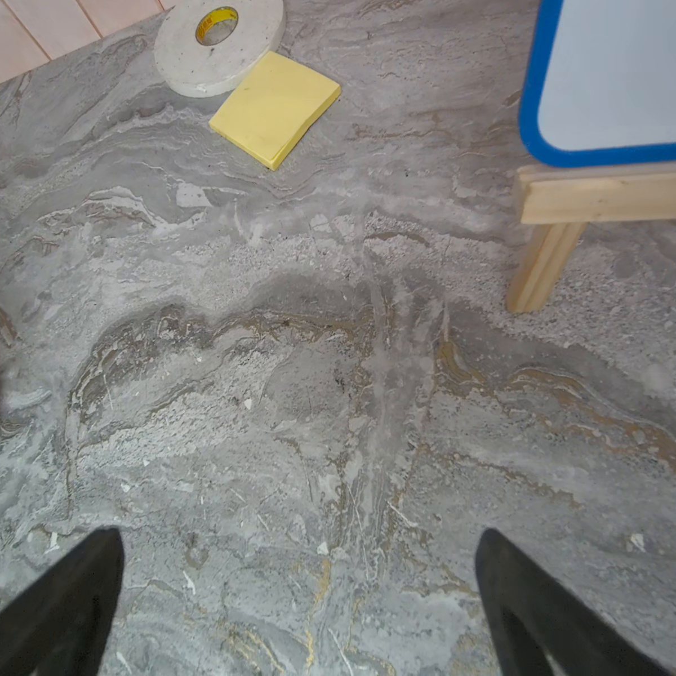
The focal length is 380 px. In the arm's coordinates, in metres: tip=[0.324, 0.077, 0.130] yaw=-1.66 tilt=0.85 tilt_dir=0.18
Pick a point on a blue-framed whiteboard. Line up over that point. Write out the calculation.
Blue-framed whiteboard: pixel (656, 80)
Where the gripper would land: (364, 511)
Error right in the image ≈ 0.113 m
Error up in the image ≈ 0.127 m
Image right, in the arm's axes = (cos(yaw), sin(yaw)) = (cos(-1.66), sin(-1.66)) = (-0.089, -0.996)
Image up, in the arm's axes = (-sin(yaw), cos(yaw)) = (0.996, -0.089)
Move = error right × image right + error up × image up = 0.113 × (-0.089, -0.996) + 0.127 × (0.996, -0.089) = (0.116, -0.124) m
New position = tip + move = (0.324, 0.077) + (0.116, -0.124) = (0.440, -0.047) m
Distance to move = √(0.116² + (-0.124)²) = 0.170 m
Lined up before moving (within 0.02 m)? 0.170 ≥ 0.02, so no
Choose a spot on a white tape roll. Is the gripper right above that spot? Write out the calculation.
White tape roll: pixel (205, 59)
Where the gripper would land: (364, 511)
Error right in the image ≈ -0.120 m
Error up in the image ≈ 0.341 m
Image right, in the arm's axes = (cos(yaw), sin(yaw)) = (cos(-1.66), sin(-1.66)) = (-0.089, -0.996)
Image up, in the arm's axes = (-sin(yaw), cos(yaw)) = (0.996, -0.089)
Move = error right × image right + error up × image up = -0.120 × (-0.089, -0.996) + 0.341 × (0.996, -0.089) = (0.350, 0.089) m
New position = tip + move = (0.324, 0.077) + (0.350, 0.089) = (0.674, 0.166) m
Distance to move = √(0.350² + 0.089²) = 0.361 m
Lined up (within 0.02 m)? 0.361 ≥ 0.02, so no
